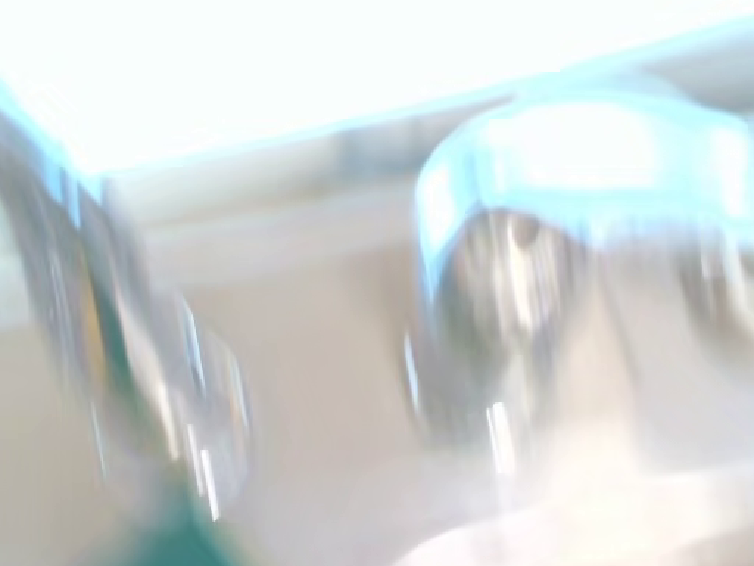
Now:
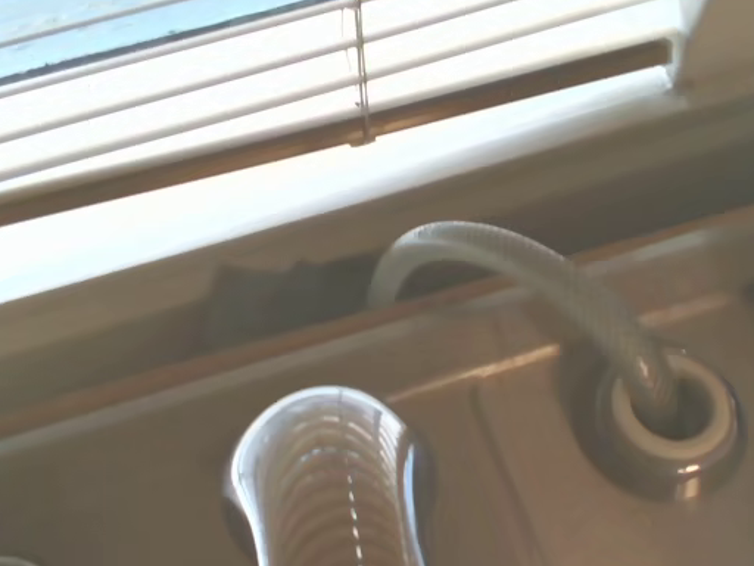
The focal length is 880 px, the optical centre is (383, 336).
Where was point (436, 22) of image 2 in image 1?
out of view
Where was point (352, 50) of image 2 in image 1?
out of view
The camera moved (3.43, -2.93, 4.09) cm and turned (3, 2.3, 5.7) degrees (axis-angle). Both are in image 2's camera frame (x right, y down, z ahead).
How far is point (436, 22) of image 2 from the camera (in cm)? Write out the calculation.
Match in image 1: out of view, so can't triangulate
Depth by eye ~ 33.4 cm
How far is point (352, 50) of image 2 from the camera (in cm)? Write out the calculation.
Match in image 1: out of view, so can't triangulate
Depth by eye ~ 33.9 cm
